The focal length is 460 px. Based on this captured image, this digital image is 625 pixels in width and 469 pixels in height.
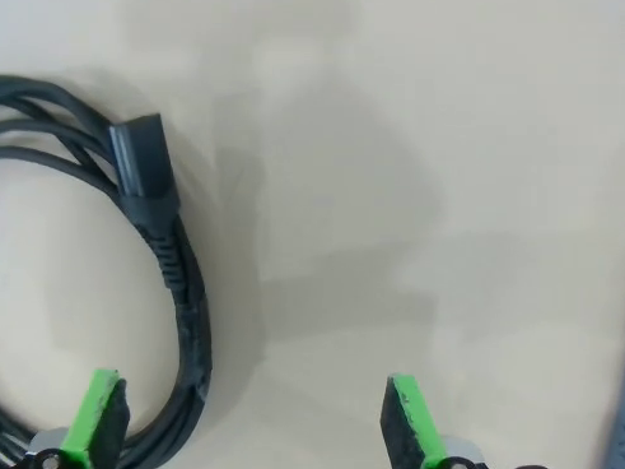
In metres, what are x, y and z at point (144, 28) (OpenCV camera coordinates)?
(-0.059, -0.072, 0.143)

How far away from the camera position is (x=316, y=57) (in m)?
0.152

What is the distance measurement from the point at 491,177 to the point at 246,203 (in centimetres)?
9.3

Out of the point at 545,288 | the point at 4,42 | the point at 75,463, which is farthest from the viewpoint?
the point at 545,288

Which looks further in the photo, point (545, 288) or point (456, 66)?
point (545, 288)

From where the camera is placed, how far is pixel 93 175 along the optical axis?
0.147 metres

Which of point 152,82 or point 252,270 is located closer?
point 152,82

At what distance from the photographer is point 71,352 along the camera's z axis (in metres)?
0.171

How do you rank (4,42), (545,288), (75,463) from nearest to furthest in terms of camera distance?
1. (75,463)
2. (4,42)
3. (545,288)

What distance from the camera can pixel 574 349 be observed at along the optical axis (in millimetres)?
195

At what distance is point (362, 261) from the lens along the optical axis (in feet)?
0.566

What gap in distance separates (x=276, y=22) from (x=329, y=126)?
41mm

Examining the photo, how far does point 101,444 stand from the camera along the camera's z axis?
0.095 m

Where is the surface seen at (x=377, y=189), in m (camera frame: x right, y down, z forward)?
(0.023, -0.016, 0.166)

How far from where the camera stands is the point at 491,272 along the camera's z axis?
179 mm

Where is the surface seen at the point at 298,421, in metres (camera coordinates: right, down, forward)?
(-0.007, 0.080, 0.189)

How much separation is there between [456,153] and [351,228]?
48 mm

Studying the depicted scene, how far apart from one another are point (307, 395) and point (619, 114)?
0.182 m

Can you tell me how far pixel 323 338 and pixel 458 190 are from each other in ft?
0.254

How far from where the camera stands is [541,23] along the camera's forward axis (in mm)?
154

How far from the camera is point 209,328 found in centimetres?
16.5

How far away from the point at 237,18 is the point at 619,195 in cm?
17.4

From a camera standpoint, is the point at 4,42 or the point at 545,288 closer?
the point at 4,42
